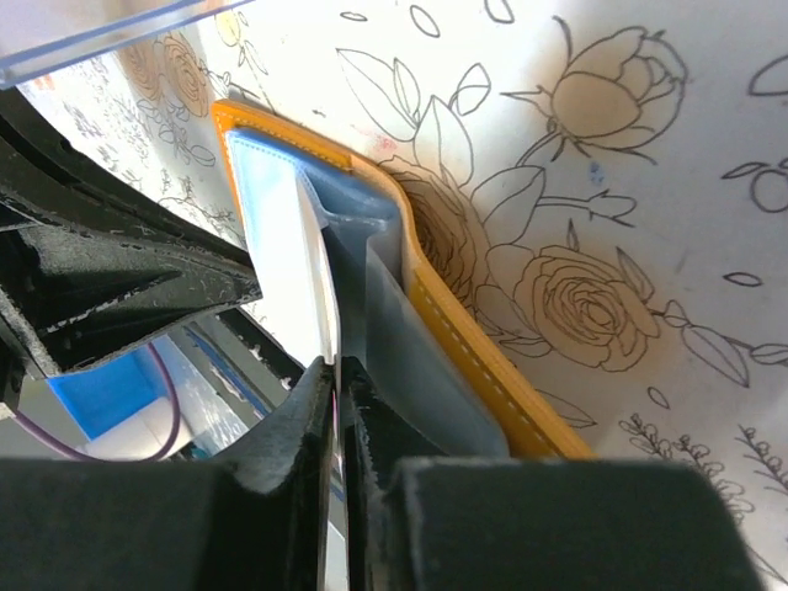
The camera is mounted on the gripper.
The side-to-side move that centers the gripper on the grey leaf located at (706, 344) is 0.06 m right.
